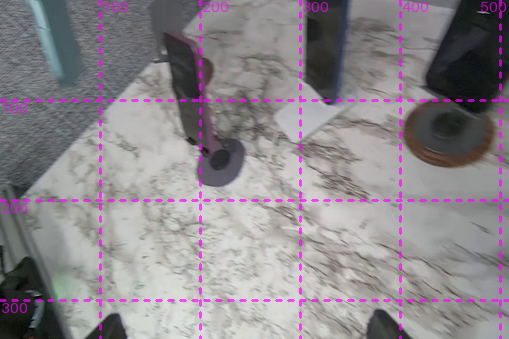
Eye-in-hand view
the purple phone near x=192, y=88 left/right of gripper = Left.
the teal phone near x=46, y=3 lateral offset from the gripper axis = 13.3 centimetres left.
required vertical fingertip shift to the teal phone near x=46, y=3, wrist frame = 8.4 centimetres up.
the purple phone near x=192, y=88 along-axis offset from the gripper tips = 29.5 centimetres.
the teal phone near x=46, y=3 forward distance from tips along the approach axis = 17.2 centimetres.
